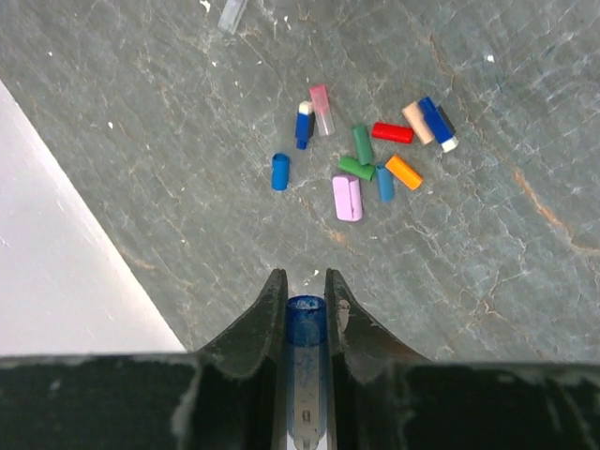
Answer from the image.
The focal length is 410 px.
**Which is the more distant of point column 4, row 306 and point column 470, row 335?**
Point column 4, row 306

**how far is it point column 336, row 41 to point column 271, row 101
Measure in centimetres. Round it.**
8 cm

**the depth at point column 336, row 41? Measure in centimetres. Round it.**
30 cm

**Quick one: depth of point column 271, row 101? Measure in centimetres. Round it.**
35 cm

